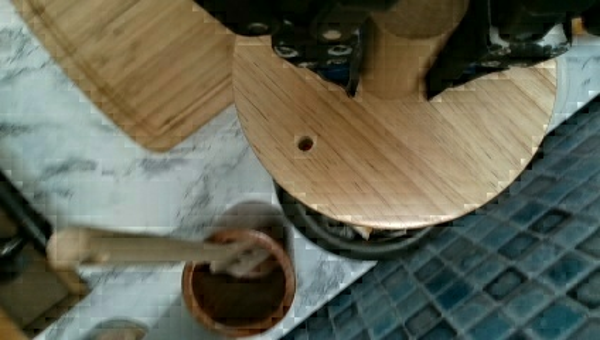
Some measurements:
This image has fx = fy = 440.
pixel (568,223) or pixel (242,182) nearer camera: Pixel (568,223).
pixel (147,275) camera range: 49.0 centimeters.
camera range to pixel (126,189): 47.9 centimeters.
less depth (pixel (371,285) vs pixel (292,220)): Pixel (292,220).
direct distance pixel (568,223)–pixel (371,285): 21.2 centimeters.
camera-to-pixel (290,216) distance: 35.5 centimeters.
